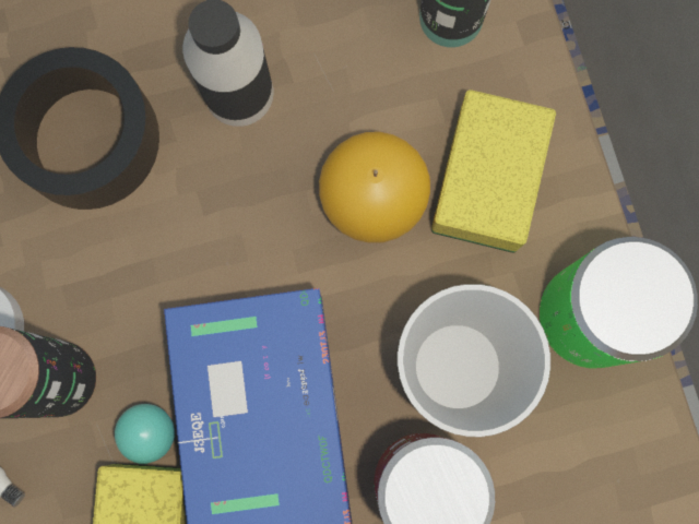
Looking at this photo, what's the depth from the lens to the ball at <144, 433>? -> The depth of the ball at <144, 433> is 0.634 meters.
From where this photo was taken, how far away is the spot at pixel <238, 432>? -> The spot at pixel <238, 432> has a depth from the camera of 0.612 meters.
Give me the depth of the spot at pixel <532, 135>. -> The z-distance from the camera to the spot at pixel <532, 135> is 0.662 meters.
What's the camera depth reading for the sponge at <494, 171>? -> The sponge at <494, 171> lies at roughly 0.658 meters from the camera.
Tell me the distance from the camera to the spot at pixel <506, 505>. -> The spot at pixel <506, 505> sits 0.664 meters from the camera.
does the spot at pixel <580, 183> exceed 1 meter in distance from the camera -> no
